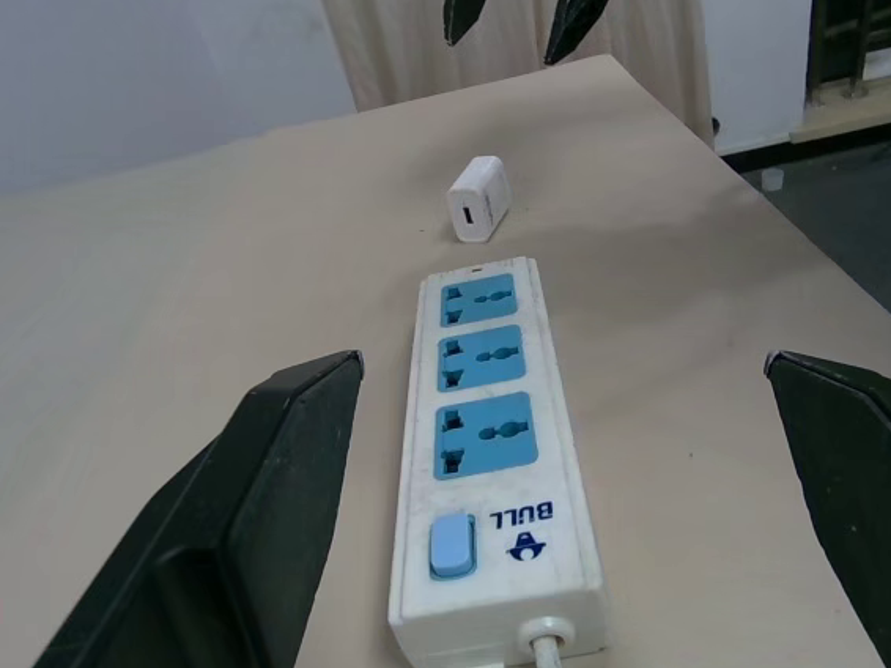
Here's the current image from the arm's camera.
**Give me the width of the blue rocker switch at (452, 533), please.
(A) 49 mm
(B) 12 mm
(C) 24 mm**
B

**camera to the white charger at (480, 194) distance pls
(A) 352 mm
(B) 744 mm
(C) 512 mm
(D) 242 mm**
A

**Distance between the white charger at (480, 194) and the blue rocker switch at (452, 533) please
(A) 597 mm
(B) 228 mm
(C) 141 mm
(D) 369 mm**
B

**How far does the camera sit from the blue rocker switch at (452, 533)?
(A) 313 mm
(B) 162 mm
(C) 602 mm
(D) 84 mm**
B

